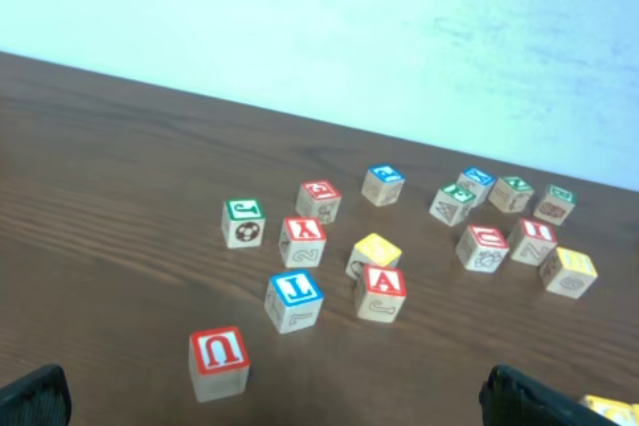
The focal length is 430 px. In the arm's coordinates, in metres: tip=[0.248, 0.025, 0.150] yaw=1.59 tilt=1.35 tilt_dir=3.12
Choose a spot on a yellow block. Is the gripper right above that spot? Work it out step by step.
Yellow block: at (380, 250)
Spot straight below the gripper: below the image
Offset right in the image: about 0.111 m
Offset up in the image: about 0.215 m
Image right, in the arm's axes = (cos(yaw), sin(yaw)) = (cos(1.59), sin(1.59)) = (-0.019, 1.000)
Image up, in the arm's axes = (-sin(yaw), cos(yaw)) = (-1.000, -0.019)
Move = offset right * image right + offset up * image up = 0.111 * (-0.019, 1.000) + 0.215 * (-1.000, -0.019) = (-0.217, 0.107) m
Goal = tip + move = (0.248, 0.025) + (-0.217, 0.107) = (0.031, 0.132) m
Distance to move = sqrt((-0.217)^2 + 0.107^2) = 0.242 m
Lined up (within 0.02 m)? 0.242 >= 0.02, so no
